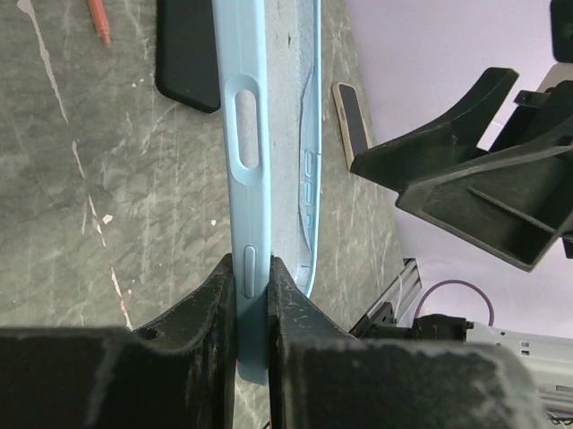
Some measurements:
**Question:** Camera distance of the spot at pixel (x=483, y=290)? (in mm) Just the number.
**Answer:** 788

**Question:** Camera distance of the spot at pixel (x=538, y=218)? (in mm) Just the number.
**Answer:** 202

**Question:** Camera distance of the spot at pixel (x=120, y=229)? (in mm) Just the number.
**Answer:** 304

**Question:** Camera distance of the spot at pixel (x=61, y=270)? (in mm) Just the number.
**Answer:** 263

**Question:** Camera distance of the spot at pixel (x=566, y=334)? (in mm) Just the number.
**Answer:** 724

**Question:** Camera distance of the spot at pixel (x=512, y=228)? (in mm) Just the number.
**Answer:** 208

